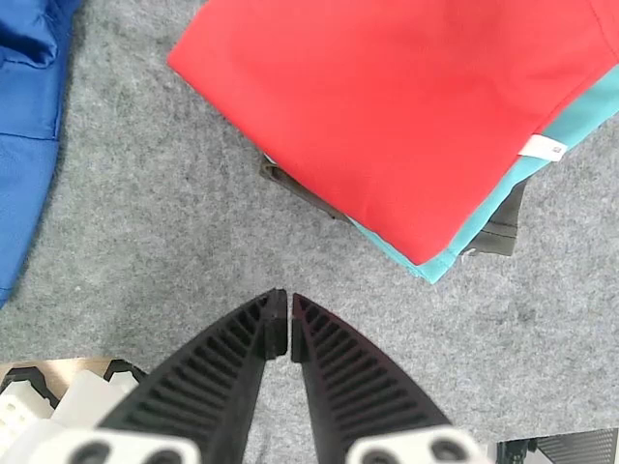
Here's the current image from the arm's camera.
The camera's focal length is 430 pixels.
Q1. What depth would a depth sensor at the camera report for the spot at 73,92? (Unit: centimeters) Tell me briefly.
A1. About 22.0 cm.

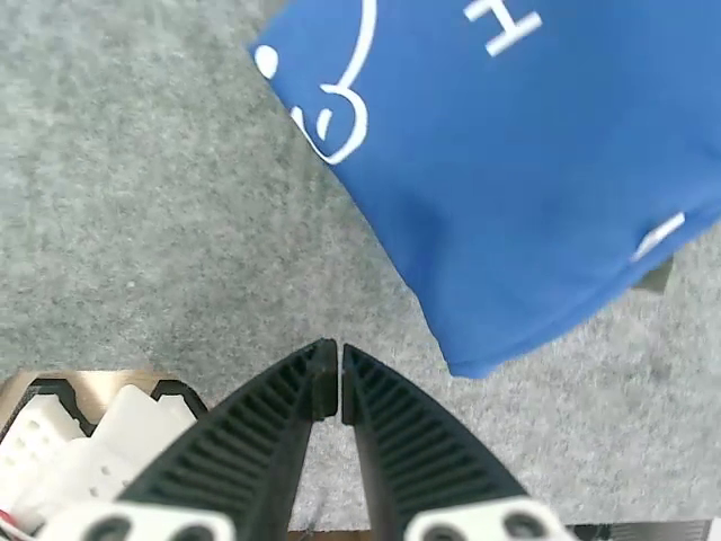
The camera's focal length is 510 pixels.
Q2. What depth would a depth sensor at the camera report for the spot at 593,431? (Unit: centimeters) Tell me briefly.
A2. About 29.2 cm.

